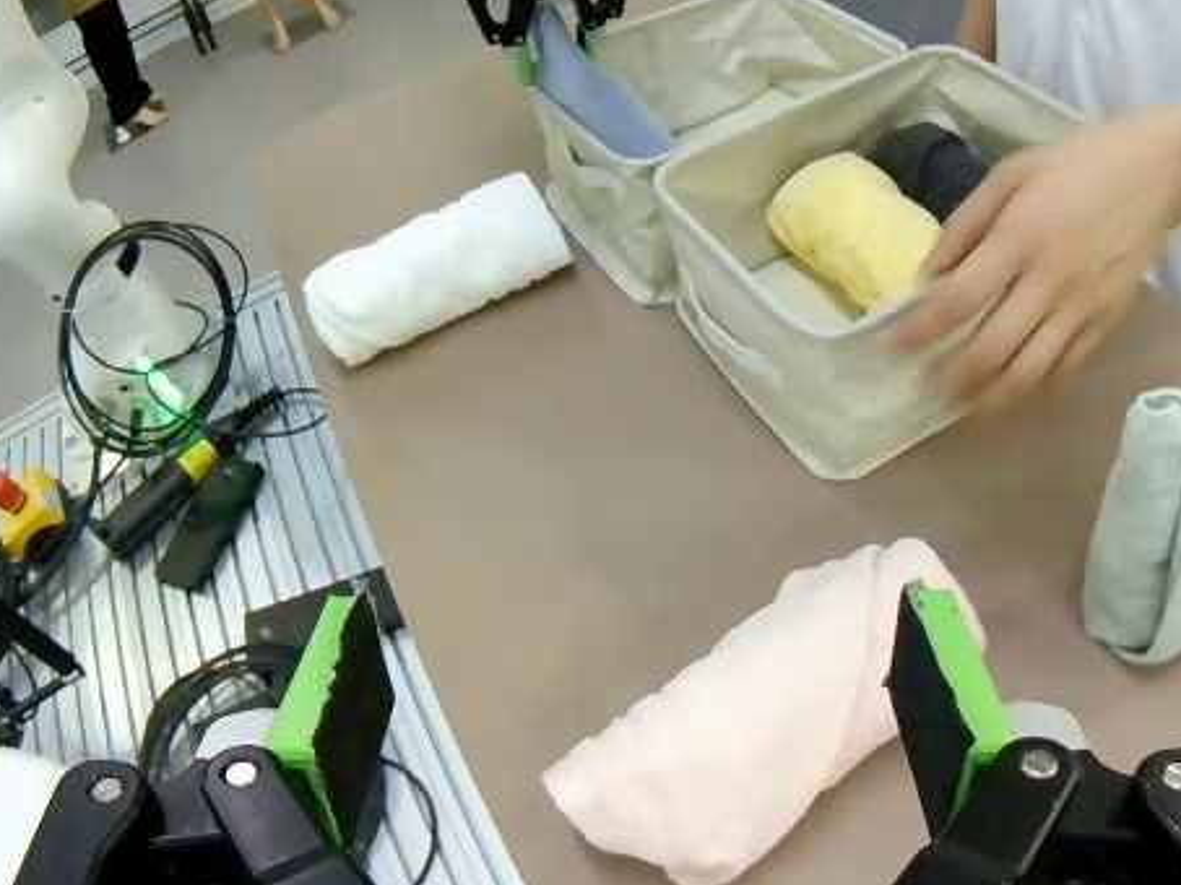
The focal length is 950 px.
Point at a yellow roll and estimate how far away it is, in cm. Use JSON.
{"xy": [841, 214], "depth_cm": 65.5}
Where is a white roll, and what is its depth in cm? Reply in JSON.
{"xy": [487, 245], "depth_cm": 74.3}
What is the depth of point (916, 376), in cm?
55.3
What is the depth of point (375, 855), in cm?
60.4
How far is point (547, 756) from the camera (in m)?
0.503
